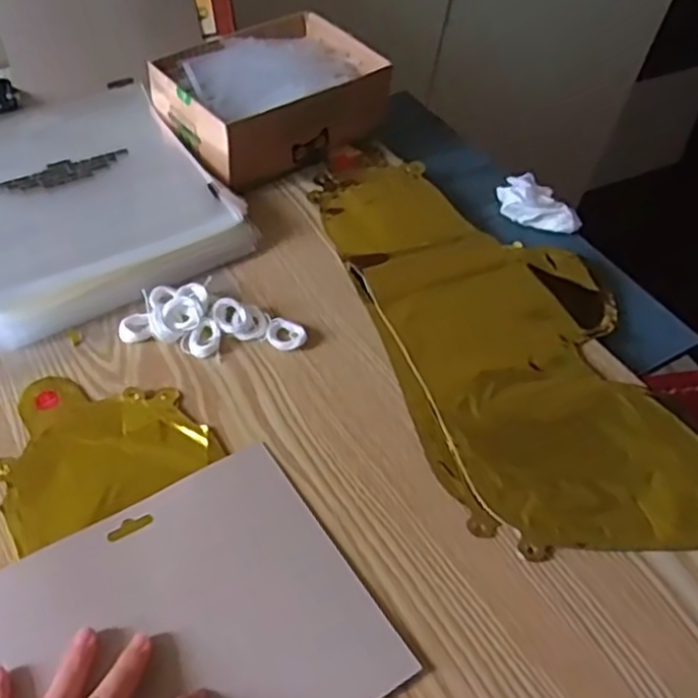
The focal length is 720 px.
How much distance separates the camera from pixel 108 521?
1.373ft

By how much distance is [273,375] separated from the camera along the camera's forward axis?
1.652 feet

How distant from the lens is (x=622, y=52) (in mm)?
1464

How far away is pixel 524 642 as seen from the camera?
40.8 centimetres

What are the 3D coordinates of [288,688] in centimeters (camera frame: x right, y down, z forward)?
(-3.2, 17.5, 37.3)

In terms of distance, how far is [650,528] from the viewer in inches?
18.19

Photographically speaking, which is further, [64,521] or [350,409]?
[350,409]

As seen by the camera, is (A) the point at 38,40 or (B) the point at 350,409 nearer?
(B) the point at 350,409

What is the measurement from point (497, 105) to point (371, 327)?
4.039 ft

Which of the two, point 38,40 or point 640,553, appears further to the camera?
point 38,40

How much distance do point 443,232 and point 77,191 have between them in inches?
12.14

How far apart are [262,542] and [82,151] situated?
0.377 metres

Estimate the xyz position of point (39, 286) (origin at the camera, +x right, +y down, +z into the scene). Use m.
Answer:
(-0.233, -0.047, 0.522)

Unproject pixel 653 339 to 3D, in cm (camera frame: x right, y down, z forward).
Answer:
(23.5, -0.8, 58.3)

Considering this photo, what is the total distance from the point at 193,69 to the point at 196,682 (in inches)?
19.40

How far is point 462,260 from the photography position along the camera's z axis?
60.2cm

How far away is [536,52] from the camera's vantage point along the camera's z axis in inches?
60.16

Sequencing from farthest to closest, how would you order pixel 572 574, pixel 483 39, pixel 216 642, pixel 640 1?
pixel 483 39 → pixel 640 1 → pixel 572 574 → pixel 216 642

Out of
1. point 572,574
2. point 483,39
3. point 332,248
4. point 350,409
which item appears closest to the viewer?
point 572,574

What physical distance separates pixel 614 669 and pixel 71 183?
1.689 ft

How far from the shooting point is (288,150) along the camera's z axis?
63.2cm

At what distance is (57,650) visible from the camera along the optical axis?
36.9cm

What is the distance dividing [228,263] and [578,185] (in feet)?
4.199
